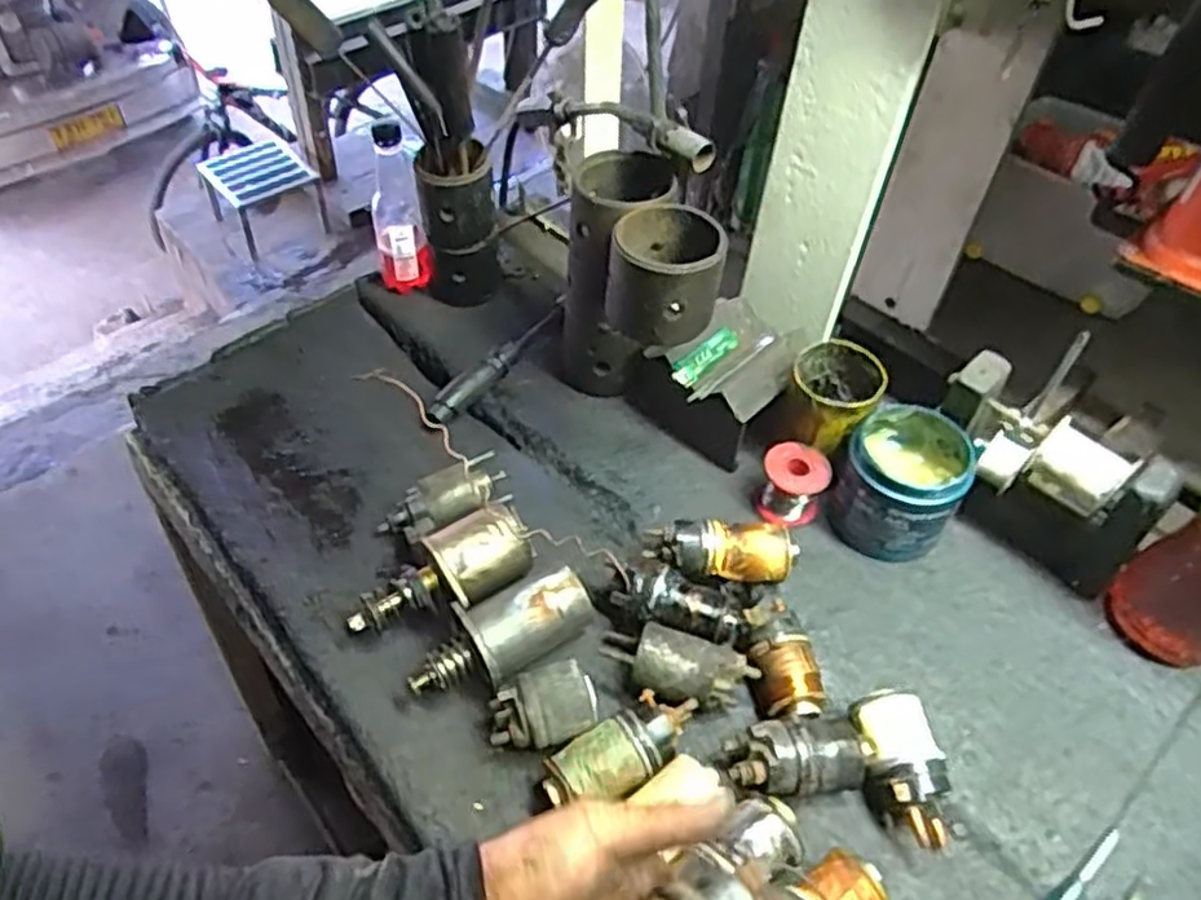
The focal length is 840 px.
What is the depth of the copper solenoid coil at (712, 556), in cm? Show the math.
Opposite edges: (645, 544), (799, 554)
Actual size ~ 12.6 cm
Apparent size = sqrt((799 - 645)**2 + (554 - 544)**2) = 154 px
Depth = focal length * actual size / apparent size = 840 * 12.6 / 154 = 68.7 cm
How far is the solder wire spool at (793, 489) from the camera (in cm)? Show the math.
Opposite edges: (791, 440), (791, 528)
Actual size ~ 7.7 cm
Apparent size = 528 - 440 = 88 px
Depth = focal length * actual size / apparent size = 840 * 7.7 / 88 = 73.5 cm
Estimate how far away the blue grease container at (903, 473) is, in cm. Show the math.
Opposite edges: (941, 413), (856, 552)
Actual size ~ 13.5 cm
Apparent size = sqrt((941 - 856)**2 + (552 - 413)**2) = 163 px
Depth = focal length * actual size / apparent size = 840 * 13.5 / 163 = 69.6 cm
